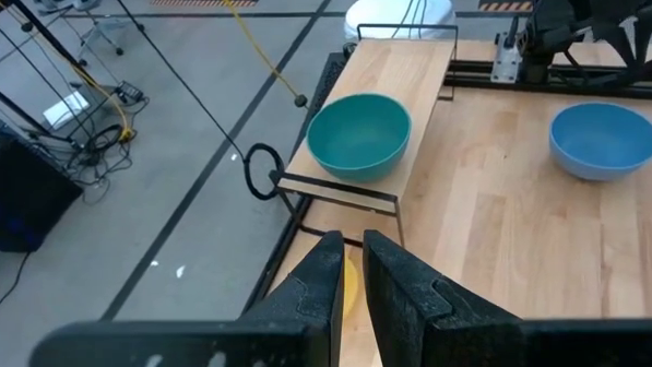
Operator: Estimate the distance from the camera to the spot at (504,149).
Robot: 0.69 m
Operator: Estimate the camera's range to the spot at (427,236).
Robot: 0.62 m
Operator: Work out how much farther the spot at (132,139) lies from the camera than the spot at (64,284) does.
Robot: 0.61 m
